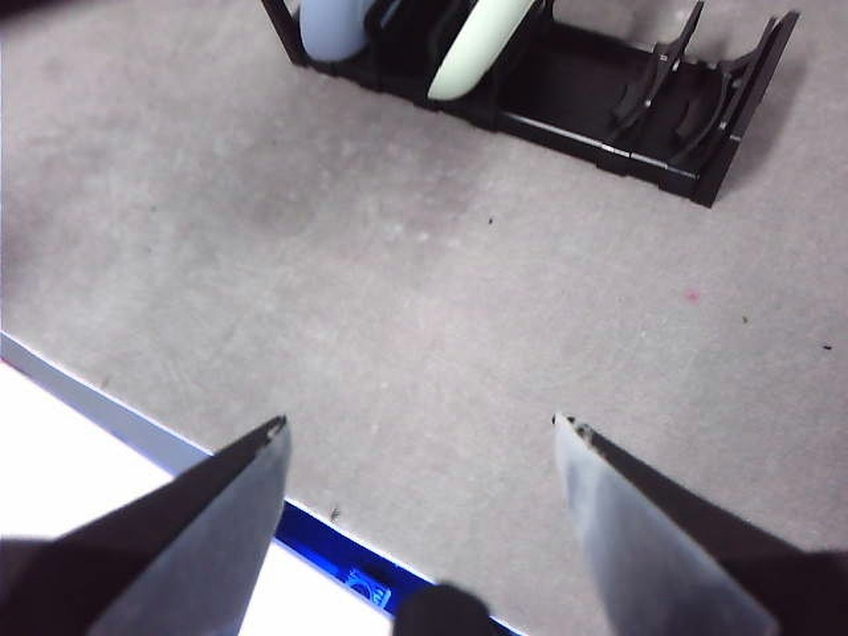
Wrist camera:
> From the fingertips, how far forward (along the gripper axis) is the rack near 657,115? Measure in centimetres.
approx. 38.1 centimetres
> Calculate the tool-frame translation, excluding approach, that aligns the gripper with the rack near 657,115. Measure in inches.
right 6.9 inches and up 1.9 inches
